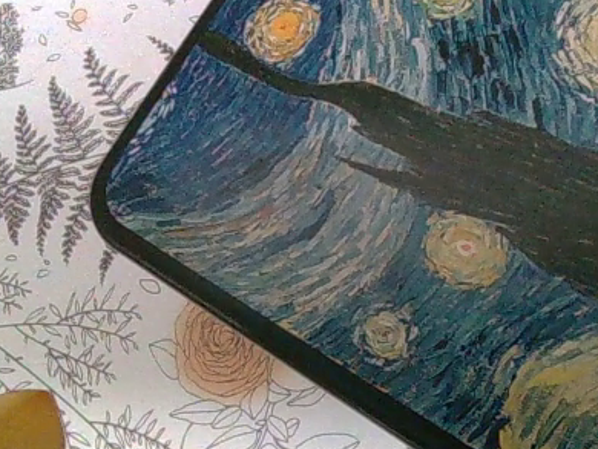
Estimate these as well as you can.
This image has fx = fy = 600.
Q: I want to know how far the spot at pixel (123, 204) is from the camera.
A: 13.0 centimeters.
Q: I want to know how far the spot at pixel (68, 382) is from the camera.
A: 22.2 centimeters.
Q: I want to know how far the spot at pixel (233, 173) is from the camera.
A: 12.5 centimeters.
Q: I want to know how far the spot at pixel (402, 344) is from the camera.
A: 10.7 centimeters.
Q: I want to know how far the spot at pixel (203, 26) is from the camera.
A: 13.6 centimeters.
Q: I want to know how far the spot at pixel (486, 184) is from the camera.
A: 10.9 centimeters.
